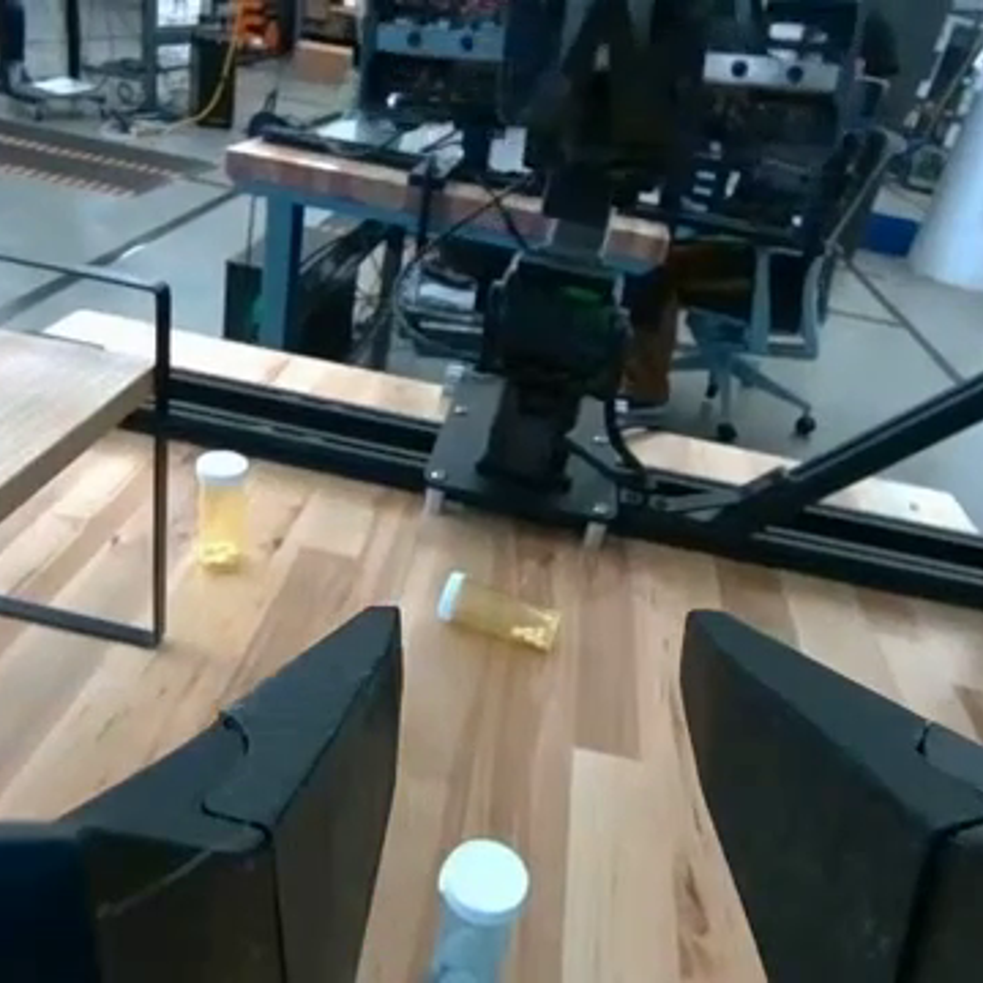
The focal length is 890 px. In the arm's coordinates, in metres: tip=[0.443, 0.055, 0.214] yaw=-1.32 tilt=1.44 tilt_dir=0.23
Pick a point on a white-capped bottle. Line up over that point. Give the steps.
White-capped bottle: at (479, 896)
Spot straight below the gripper: below the picture
Gap right in the picture: about 0.015 m
Gap up in the picture: about 0.091 m
Picture right, in the arm's axes = (cos(yaw), sin(yaw)) = (cos(-1.32), sin(-1.32)) = (0.248, -0.969)
Picture up, in the arm's axes = (-sin(yaw), cos(yaw)) = (0.969, 0.248)
Move = gap right * picture right + gap up * picture up = 0.015 * (0.248, -0.969) + 0.091 * (0.969, 0.248) = (0.092, 0.008) m
Target = tip + move = (0.443, 0.055) + (0.092, 0.008) = (0.535, 0.063) m
Length of the move = sqrt(0.092^2 + 0.008^2) = 0.092 m
Lined up before moving (within 0.02 m)? 0.092 >= 0.02, so no
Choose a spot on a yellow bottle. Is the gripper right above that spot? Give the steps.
Yellow bottle: at (225, 511)
Spot straight below the gripper: below the picture
Gap right in the picture: about -0.120 m
Gap up in the picture: about 0.327 m
Picture right, in the arm's axes = (cos(yaw), sin(yaw)) = (cos(-1.32), sin(-1.32)) = (0.248, -0.969)
Picture up, in the arm's axes = (-sin(yaw), cos(yaw)) = (0.969, 0.248)
Move = gap right * picture right + gap up * picture up = -0.120 * (0.248, -0.969) + 0.327 * (0.969, 0.248) = (0.287, 0.197) m
Target = tip + move = (0.443, 0.055) + (0.287, 0.197) = (0.730, 0.252) m
Length of the move = sqrt(0.287^2 + 0.197^2) = 0.348 m
Lined up (within 0.02 m)? 0.348 >= 0.02, so no
